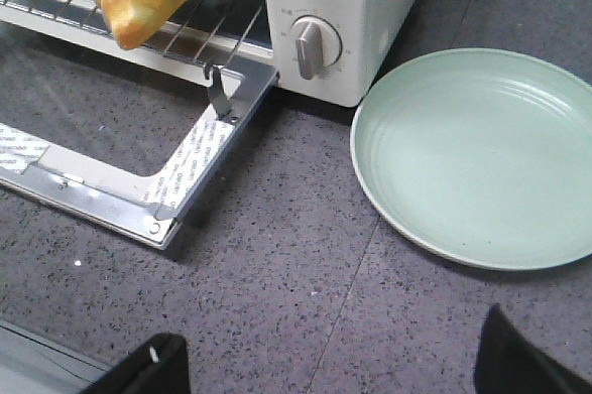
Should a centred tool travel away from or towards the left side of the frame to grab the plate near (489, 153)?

away from

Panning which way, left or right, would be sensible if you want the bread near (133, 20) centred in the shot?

left

